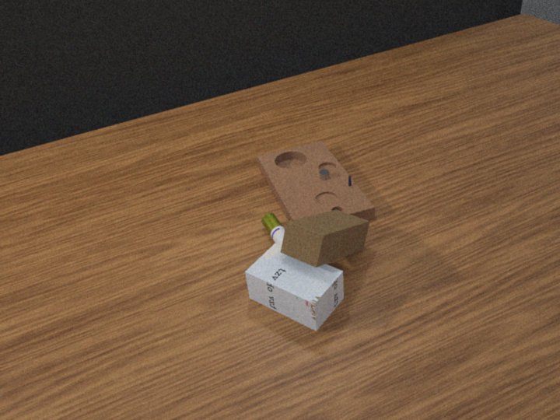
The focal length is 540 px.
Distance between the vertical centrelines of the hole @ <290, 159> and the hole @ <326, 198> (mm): 121 millimetres
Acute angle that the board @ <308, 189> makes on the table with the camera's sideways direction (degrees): 73 deg
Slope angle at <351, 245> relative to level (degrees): 90 deg
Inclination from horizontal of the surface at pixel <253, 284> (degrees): 90 deg
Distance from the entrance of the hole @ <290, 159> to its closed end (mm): 14 millimetres
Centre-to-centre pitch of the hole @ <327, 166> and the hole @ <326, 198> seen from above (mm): 83 millimetres
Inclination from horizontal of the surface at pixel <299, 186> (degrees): 0 deg
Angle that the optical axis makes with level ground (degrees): 37 deg
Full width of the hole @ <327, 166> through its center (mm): 27 millimetres
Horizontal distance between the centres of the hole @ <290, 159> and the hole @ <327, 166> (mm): 63 millimetres
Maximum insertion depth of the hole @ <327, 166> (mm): 5 millimetres
